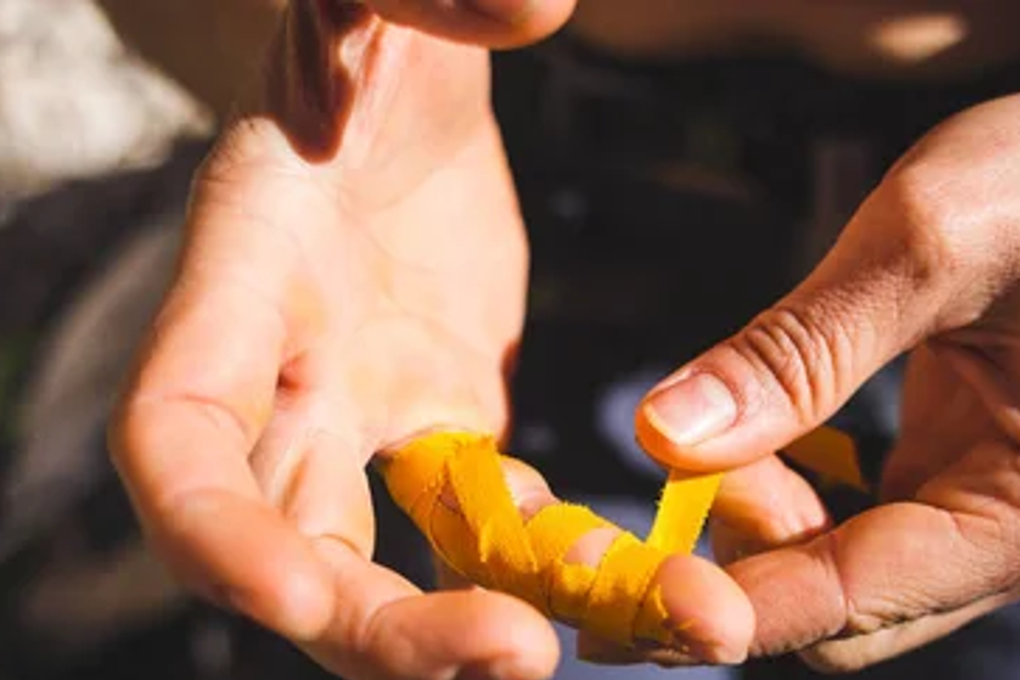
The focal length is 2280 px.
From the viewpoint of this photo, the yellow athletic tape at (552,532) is 0.379m away.
